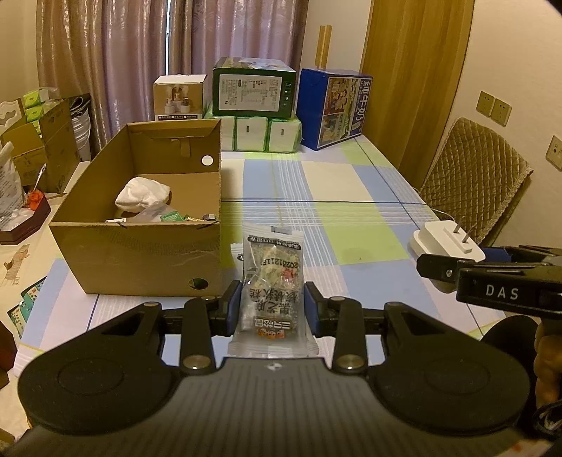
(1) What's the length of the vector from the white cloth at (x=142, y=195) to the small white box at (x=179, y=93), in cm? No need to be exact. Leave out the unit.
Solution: 32
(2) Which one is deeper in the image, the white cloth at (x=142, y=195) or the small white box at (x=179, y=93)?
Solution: small white box
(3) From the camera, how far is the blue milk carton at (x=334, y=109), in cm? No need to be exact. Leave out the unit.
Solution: 69
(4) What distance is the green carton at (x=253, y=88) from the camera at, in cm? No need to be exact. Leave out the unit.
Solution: 58
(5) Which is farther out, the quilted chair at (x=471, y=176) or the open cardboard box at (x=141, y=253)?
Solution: quilted chair
